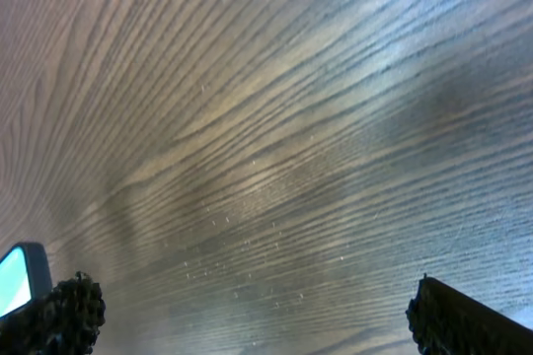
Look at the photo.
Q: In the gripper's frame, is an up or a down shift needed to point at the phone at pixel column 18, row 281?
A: down
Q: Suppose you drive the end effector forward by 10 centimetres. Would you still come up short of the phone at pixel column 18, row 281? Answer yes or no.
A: no
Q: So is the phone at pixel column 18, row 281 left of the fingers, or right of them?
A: left
